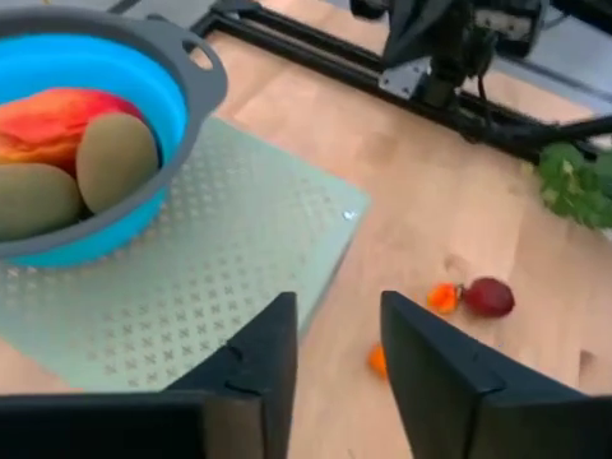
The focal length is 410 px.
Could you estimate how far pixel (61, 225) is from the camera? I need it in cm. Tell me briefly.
From the lens, pixel (61, 225) is about 25.9cm away.

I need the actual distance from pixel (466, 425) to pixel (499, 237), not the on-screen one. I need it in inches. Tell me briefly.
The distance from pixel (466, 425) to pixel (499, 237) is 20.3in.

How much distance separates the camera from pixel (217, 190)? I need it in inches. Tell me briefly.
The z-distance from the camera to pixel (217, 190) is 12.7in.

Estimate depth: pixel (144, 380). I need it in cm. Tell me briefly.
Pixel (144, 380) sits 24.4cm from the camera.

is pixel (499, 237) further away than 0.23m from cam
Yes

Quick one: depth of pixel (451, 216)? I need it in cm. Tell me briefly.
The distance from the camera to pixel (451, 216) is 53.7cm.

